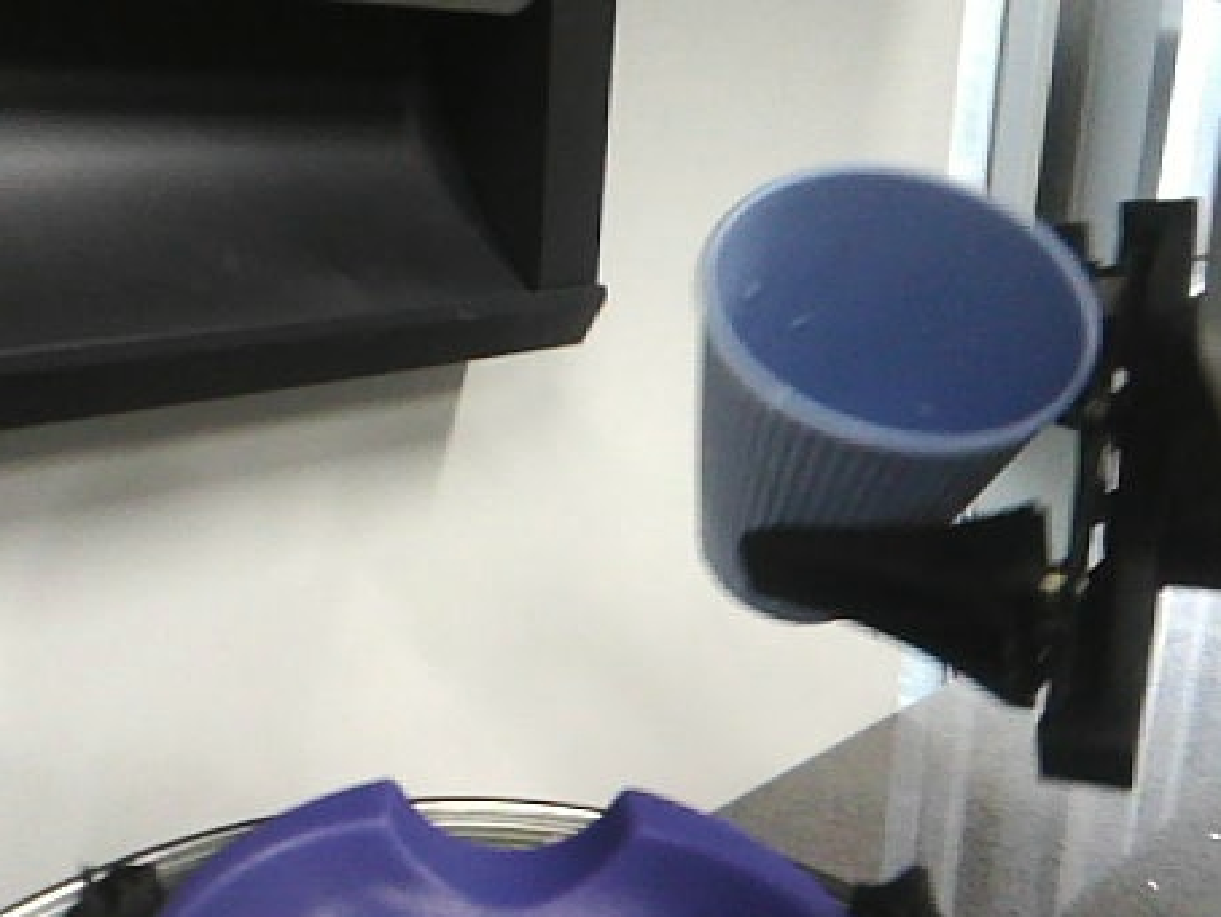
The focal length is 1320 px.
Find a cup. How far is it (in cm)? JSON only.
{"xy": [899, 329], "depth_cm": 33.8}
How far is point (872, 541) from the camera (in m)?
0.304
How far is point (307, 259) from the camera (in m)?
0.435
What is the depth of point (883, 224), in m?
0.323
